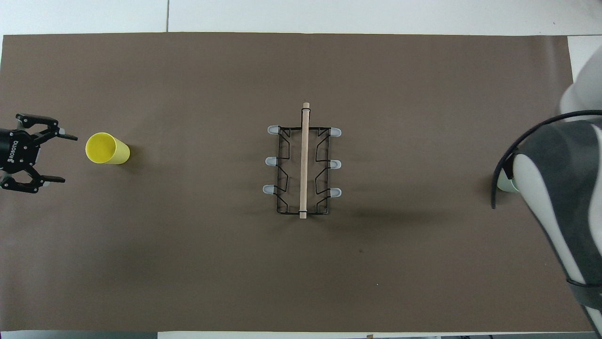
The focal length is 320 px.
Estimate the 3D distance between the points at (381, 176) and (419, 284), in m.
0.29
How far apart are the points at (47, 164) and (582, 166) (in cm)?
108.7
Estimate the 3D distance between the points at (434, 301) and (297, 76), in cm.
68.8
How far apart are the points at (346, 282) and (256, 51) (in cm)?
66.4
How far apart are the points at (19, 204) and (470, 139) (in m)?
1.21
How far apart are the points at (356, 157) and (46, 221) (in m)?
0.83
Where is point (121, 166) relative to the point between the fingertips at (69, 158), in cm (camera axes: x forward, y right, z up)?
17.0, 1.6, -1.5
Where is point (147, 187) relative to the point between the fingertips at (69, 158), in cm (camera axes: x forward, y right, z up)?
16.7, 8.5, -7.0
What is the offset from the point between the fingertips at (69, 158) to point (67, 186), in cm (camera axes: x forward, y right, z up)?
16.9, -12.5, -6.8
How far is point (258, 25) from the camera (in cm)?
90.7
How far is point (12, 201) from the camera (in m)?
0.85
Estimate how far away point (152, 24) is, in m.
0.90
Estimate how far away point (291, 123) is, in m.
0.88
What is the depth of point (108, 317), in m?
0.81
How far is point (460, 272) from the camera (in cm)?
82.2
